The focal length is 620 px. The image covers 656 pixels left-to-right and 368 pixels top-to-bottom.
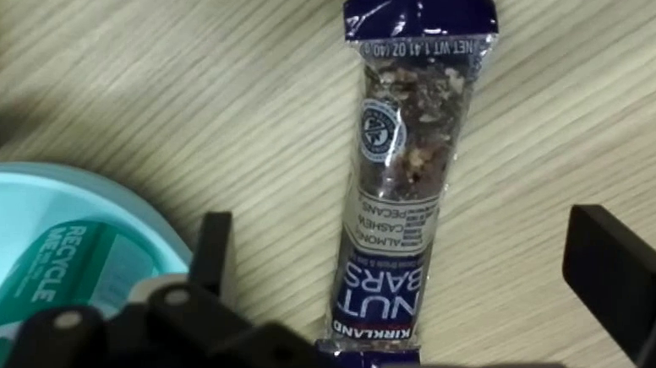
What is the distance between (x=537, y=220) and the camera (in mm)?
238

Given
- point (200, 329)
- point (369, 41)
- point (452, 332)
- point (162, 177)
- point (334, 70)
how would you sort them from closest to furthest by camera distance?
point (200, 329) < point (369, 41) < point (334, 70) < point (162, 177) < point (452, 332)

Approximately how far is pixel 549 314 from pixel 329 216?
102 millimetres

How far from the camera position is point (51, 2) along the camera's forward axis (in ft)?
0.627

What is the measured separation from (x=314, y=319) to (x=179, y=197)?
8.0 cm

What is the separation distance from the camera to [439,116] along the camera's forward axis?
0.193 m

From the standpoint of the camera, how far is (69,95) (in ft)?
0.683

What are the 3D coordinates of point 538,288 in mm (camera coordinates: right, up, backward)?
(83, -42, -255)

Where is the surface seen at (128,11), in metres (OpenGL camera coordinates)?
(-0.065, 0.056, -0.193)

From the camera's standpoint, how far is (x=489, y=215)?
0.236 meters

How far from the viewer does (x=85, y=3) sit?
192 mm

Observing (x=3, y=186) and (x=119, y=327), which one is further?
(x=3, y=186)

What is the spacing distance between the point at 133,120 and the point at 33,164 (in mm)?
36

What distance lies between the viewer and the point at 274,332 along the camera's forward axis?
0.095 m

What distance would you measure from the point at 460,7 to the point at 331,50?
0.139ft

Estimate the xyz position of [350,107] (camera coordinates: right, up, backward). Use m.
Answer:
(0.007, 0.026, -0.213)

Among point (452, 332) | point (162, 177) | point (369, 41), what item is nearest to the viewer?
point (369, 41)

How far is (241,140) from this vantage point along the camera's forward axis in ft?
0.717

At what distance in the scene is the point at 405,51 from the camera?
0.609ft

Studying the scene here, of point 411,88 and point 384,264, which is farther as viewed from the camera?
point 384,264

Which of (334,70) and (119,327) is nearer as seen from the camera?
(119,327)

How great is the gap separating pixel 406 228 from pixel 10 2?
0.491ft

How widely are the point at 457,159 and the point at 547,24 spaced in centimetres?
5.4
